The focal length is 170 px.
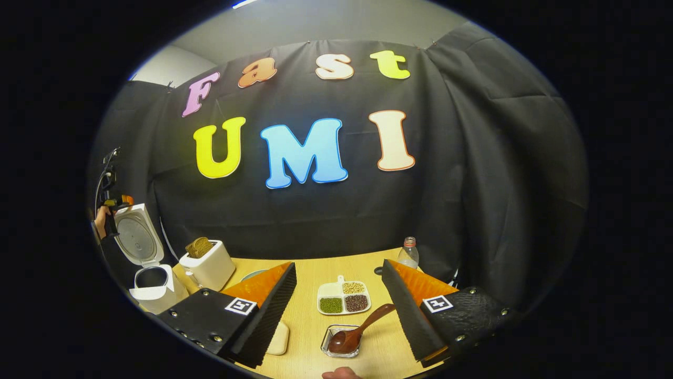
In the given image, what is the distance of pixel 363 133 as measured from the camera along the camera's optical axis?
2.260 feet

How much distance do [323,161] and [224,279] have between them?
703mm

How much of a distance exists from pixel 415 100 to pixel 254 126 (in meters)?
0.801

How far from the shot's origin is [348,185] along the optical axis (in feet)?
2.317

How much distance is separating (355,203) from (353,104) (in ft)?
1.679

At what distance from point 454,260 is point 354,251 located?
51.2 cm

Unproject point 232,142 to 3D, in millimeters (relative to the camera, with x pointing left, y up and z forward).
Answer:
(487, 265, 641)

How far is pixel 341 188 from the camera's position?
70.6 centimetres

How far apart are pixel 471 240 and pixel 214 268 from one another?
106.2cm

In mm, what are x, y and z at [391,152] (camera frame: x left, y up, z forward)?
(-235, 202, 699)

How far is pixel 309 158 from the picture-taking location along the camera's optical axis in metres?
0.688

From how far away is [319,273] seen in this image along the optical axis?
57.3cm

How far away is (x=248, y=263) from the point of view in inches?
25.20

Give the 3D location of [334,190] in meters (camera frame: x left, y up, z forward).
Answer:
(0.016, 0.013, 0.705)

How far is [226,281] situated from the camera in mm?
484

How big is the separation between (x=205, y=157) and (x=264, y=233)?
1.720 feet

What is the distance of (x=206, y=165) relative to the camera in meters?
0.631

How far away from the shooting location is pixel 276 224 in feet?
2.321
